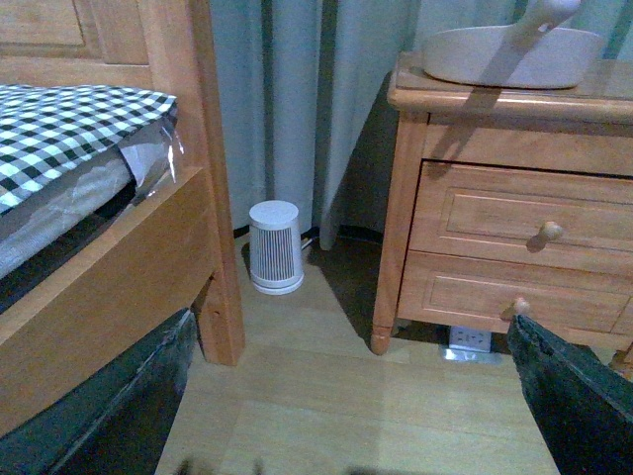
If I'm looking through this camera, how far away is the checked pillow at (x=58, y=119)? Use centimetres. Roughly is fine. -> 33 cm.
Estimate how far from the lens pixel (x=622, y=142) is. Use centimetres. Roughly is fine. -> 46 cm.
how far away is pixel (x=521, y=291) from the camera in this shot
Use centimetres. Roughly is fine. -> 59 cm.
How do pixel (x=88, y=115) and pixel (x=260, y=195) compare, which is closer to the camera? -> Pixel (x=88, y=115).
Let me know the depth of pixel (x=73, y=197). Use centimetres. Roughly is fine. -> 33 cm.
